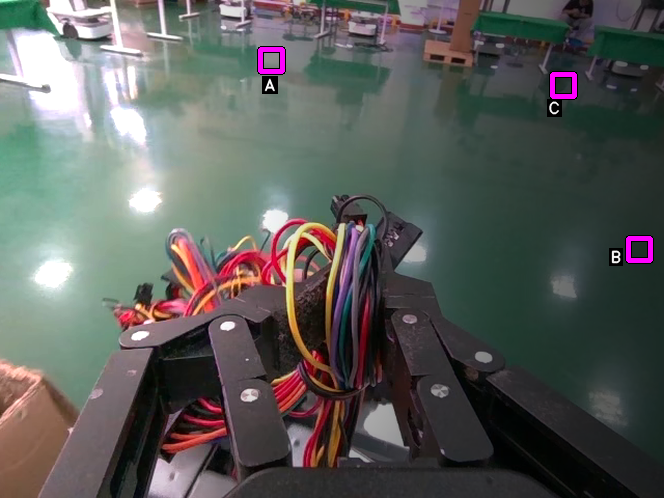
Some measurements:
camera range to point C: 5.34 m
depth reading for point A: 5.18 m
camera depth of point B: 2.49 m
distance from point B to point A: 4.20 m
